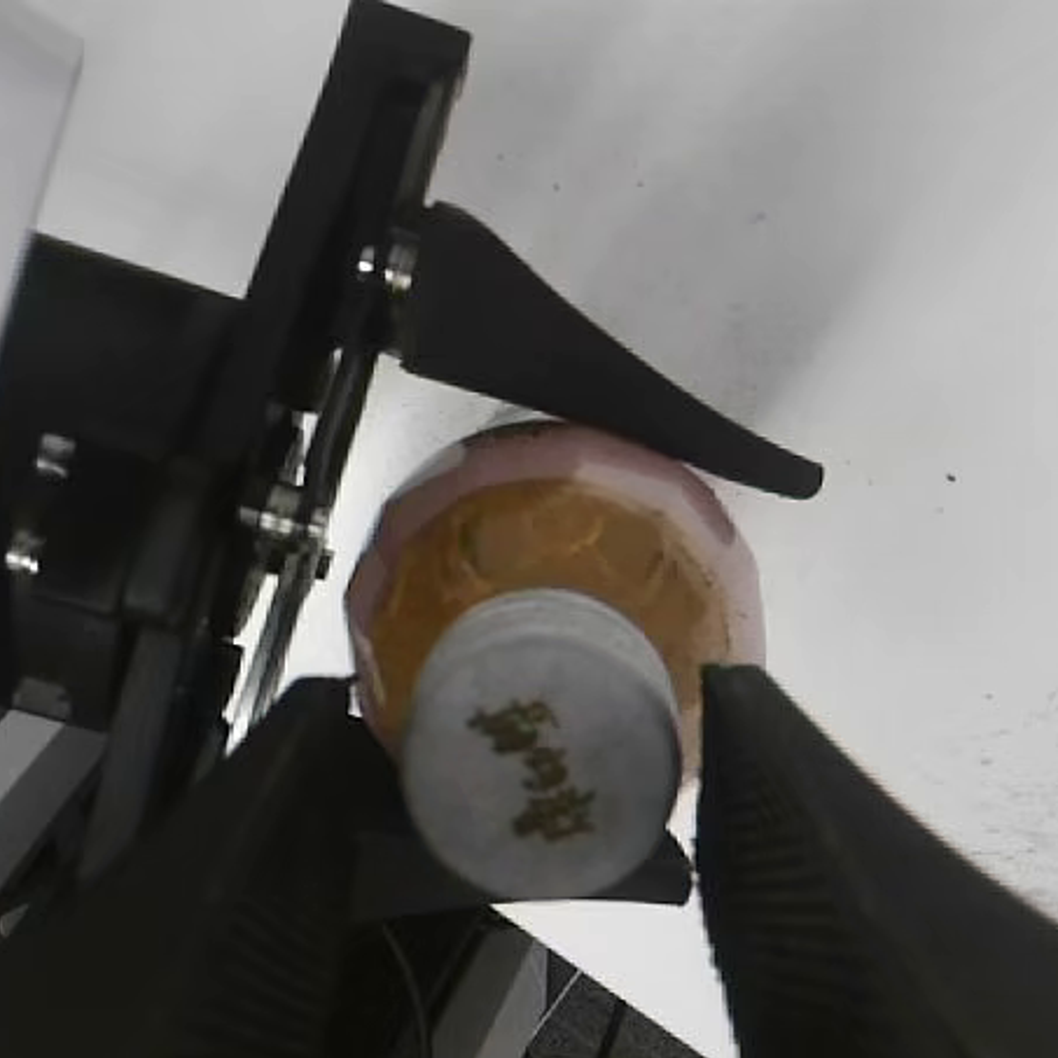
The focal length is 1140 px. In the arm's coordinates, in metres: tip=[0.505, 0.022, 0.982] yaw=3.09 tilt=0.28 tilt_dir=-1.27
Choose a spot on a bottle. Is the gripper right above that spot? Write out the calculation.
Bottle: pixel (510, 573)
Going straight down, the gripper lands at: (526, 756)
Error right in the picture ≈ -0.004 m
Error up in the picture ≈ 0.014 m
Picture right, in the arm's axes = (cos(yaw), sin(yaw)) = (cos(3.09), sin(3.09)) = (-0.999, 0.052)
Picture up, in the arm's axes = (-sin(yaw), cos(yaw)) = (-0.052, -0.999)
Move = error right × picture right + error up × picture up = -0.004 × (-0.999, 0.052) + 0.014 × (-0.052, -0.999) = (0.003, -0.014) m
New position = tip + move = (0.505, 0.022) + (0.003, -0.014) = (0.508, 0.008) m
Length of the move = √(0.003² + (-0.014)²) = 0.014 m
Lined up (within 0.02 m)? 0.014 < 0.02, so yes
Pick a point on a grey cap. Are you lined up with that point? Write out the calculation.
Grey cap: pixel (540, 741)
Going straight down, the gripper lands at: (526, 756)
Error right in the picture ≈ 0.003 m
Error up in the picture ≈ 0.005 m
Picture right, in the arm's axes = (cos(yaw), sin(yaw)) = (cos(3.09), sin(3.09)) = (-0.999, 0.052)
Picture up, in the arm's axes = (-sin(yaw), cos(yaw)) = (-0.052, -0.999)
Move = error right × picture right + error up × picture up = 0.003 × (-0.999, 0.052) + 0.005 × (-0.052, -0.999) = (-0.003, -0.005) m
New position = tip + move = (0.505, 0.022) + (-0.003, -0.005) = (0.502, 0.017) m
Length of the move = √((-0.003)² + (-0.005)²) = 0.006 m
Lined up (within 0.02 m)? 0.006 < 0.02, so yes
